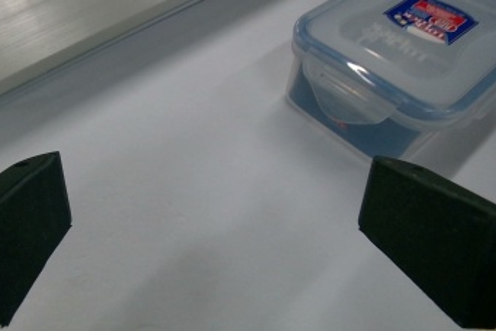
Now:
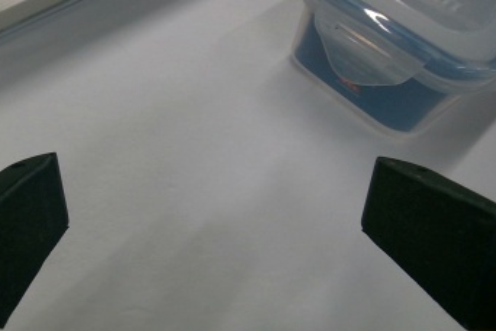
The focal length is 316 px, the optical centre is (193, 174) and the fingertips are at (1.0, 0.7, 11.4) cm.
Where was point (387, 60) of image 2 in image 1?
[365, 103]
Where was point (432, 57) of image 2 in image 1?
[402, 102]
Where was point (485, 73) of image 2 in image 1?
[449, 114]
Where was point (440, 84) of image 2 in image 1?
[413, 124]
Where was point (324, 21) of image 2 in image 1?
[310, 69]
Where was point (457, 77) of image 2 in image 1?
[426, 118]
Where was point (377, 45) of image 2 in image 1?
[356, 91]
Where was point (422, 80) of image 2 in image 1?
[397, 120]
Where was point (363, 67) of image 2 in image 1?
[346, 108]
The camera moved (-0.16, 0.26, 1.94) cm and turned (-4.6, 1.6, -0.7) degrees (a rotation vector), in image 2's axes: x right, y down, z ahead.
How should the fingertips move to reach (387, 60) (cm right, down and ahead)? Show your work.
Match in image 1: (365, 103)
Lens distortion: small
Without the rotation = (365, 103) rotated by (4.6, -1.6, 0.7) degrees = (358, 79)
Disparity in x = 358 - 387 = -29 px
Pixels from centre = 358 - 193 = 165 px
Depth = (focal length * move right - pixels from centre * move ahead) / disparity = (316 * (-0.16) - 165 * 1.94) / (-29) = (-50.56 - 320.1) / (-29) = -370.66 / (-29) = 12.8 cm
Right of the camera: about 8.0 cm
Down from the camera: about -4.7 cm
Offset = (right, down, depth) - fingertips = (8.0, -4.7, 12.8) - (1.0, 0.7, 11.4) = (7.0, -5.4, 1.4) cm
If I closed now, would that point be between the fingertips? no
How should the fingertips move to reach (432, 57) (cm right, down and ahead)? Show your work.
Match in image 1: (402, 102)
Lens distortion: small
Without the rotation = (402, 102) rotated by (4.6, -1.6, 0.7) degrees = (395, 79)
Disparity in x = 395 - 432 = -37 px
Pixels from centre = 395 - 193 = 202 px
Depth = (focal length * move right - pixels from centre * move ahead) / disparity = (316 * (-0.16) - 202 * 1.94) / (-37) = (-50.56 - 391.88) / (-37) = -442.44 / (-37) = 12.0 cm
Right of the camera = (x - centre x) * depth / focal length = (432 - 193) * 12.0 / 316 = 9.1 cm
Down from the camera = (y - centre y) * depth / focal length = (57 - 174) * 12.0 / 316 = -4.4 cm
Offset = (right, down, depth) - fingertips = (9.1, -4.4, 12.0) - (1.0, 0.7, 11.4) = (8.1, -5.1, 0.6) cm
If I closed now, would that point be between the fingertips? no
